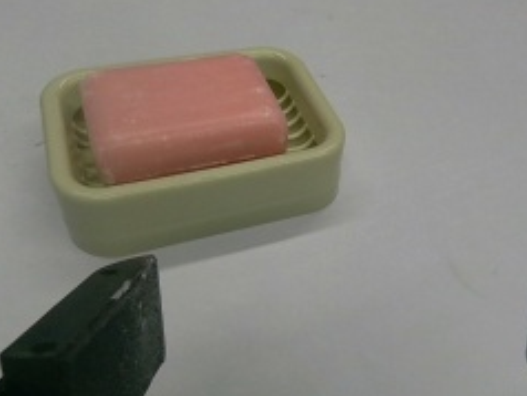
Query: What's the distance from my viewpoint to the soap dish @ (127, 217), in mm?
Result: Close to 185 mm.
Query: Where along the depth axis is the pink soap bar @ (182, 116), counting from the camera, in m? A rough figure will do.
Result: I'd estimate 0.19 m.
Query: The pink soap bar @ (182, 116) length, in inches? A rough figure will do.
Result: Around 3 in long.
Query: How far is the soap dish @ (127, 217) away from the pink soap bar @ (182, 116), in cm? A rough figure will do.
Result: It comes to 5 cm.
